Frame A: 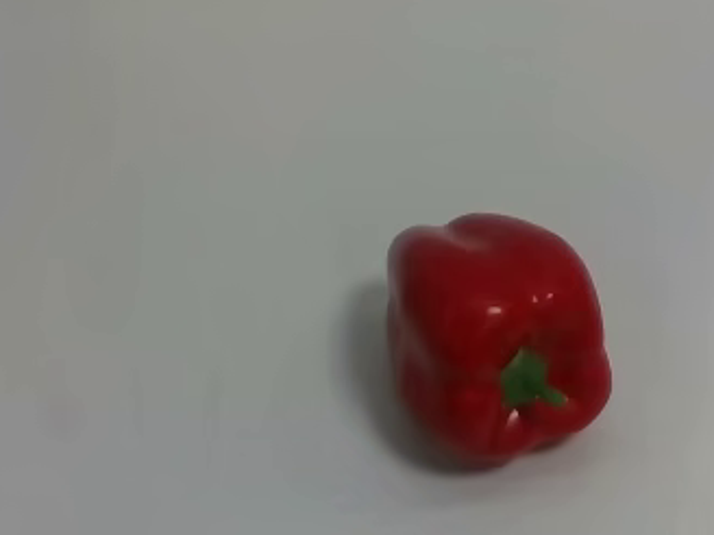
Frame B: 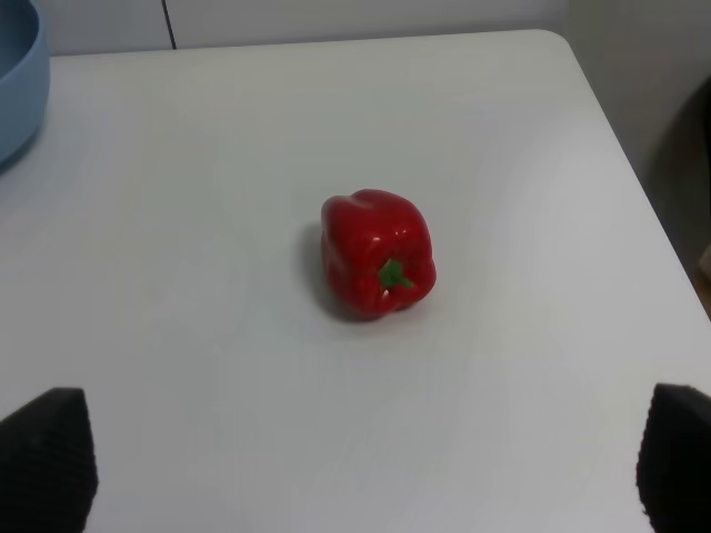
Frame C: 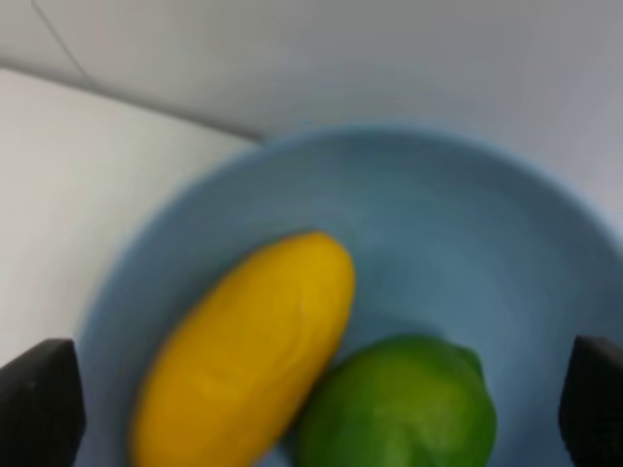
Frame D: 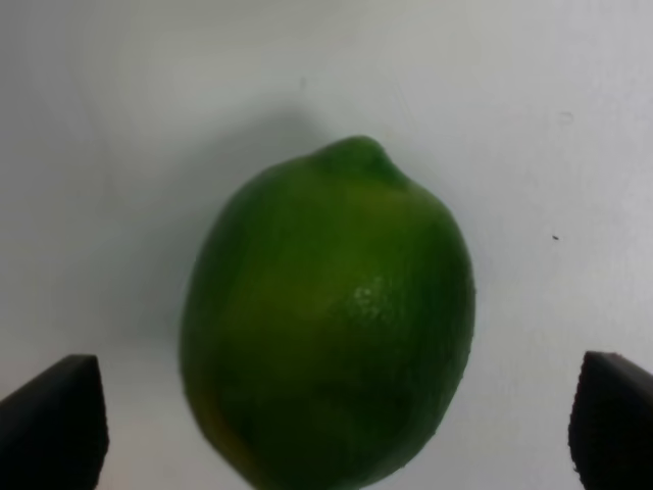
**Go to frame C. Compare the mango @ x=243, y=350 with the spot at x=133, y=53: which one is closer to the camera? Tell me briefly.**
It's the mango @ x=243, y=350.

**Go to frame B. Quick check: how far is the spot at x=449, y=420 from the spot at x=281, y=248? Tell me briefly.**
I'd say 18.0 centimetres.

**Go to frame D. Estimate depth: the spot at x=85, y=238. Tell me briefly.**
18.1 centimetres or so.

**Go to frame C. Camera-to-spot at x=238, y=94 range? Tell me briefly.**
The camera is 28.1 centimetres from the spot at x=238, y=94.

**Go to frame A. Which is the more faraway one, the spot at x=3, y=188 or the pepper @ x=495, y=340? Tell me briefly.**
The spot at x=3, y=188 is further away.

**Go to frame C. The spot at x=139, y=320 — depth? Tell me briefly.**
It's roughly 23.4 centimetres from the lens.

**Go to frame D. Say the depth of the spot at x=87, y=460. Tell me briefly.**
Its depth is about 11.1 centimetres.

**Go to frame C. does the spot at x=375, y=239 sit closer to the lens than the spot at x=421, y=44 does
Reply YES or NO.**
NO.

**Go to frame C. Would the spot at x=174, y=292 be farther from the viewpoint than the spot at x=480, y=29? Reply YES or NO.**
YES.

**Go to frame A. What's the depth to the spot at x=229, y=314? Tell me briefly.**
Somewhere near 51.0 centimetres.

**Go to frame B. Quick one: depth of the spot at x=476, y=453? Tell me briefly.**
That's 39.6 centimetres.

